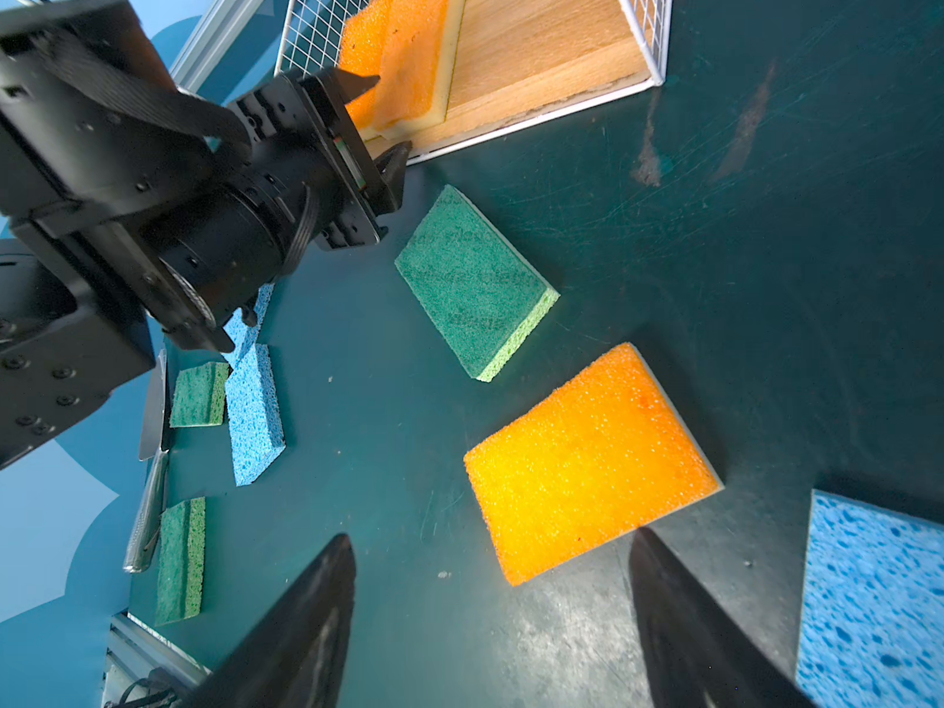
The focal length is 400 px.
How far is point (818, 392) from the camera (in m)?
0.162
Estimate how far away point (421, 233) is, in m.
0.293
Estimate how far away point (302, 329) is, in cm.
41.1
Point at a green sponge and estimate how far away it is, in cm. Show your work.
Location: (486, 298)
Edges: (430, 319), (510, 243)
Span in the image = √((510 - 430)² + (319 - 243)²) = 110 px
Actual span ≈ 7.1 cm
Depth = focal length · actual span / span in the image = 400 · 7.1 / 110 = 25.8 cm
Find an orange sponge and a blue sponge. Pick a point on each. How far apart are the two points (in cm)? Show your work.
Orange sponge: pixel (600, 463), depth ≈ 19.1 cm
Blue sponge: pixel (250, 389), depth ≈ 42.9 cm
Difference in the image plane ≈ 30.7 cm
Depth difference = 42.9 - 19.1 = 23.8 cm
Distance = √(difference in the image plane² + depth difference²) = √(30.7² + 23.8²) = 38.8 cm
